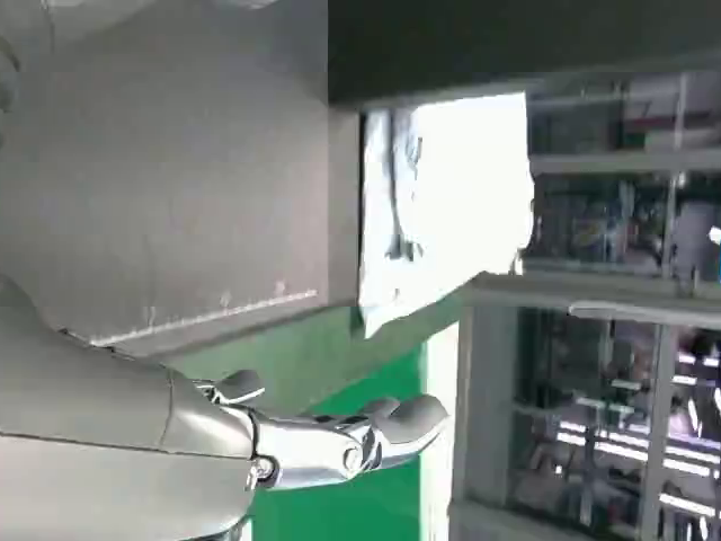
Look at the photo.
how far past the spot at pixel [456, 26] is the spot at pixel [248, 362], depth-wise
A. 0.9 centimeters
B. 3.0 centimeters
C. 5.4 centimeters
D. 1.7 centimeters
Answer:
C. 5.4 centimeters
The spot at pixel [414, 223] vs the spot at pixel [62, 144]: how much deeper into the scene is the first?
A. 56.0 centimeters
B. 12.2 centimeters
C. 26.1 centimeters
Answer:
C. 26.1 centimeters
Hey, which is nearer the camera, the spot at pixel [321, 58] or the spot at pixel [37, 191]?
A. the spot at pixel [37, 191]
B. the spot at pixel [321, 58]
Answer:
A. the spot at pixel [37, 191]
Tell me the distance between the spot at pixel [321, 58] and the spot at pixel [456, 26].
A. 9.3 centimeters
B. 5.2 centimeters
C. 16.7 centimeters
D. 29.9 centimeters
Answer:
A. 9.3 centimeters
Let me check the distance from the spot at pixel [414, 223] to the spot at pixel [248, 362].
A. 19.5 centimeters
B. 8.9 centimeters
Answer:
A. 19.5 centimeters
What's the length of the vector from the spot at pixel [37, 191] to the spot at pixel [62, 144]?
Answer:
2.1 centimeters
